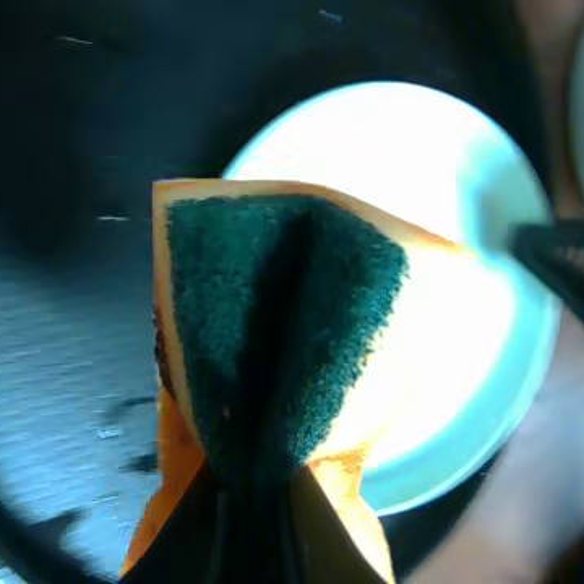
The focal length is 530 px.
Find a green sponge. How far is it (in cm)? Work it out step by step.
Position in the image: (289, 270)
Opposite edges: (182, 346), (379, 330)
Apparent span = sqrt((379 - 182)**2 + (346 - 330)**2) = 198 px
Actual span ~ 3.3 cm
Depth = focal length * actual span / apparent span = 530 * 3.3 / 198 = 8.8 cm
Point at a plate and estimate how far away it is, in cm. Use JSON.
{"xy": [383, 140], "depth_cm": 25.1}
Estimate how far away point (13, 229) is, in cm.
17.1
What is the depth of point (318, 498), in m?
0.073
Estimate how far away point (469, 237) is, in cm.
27.5
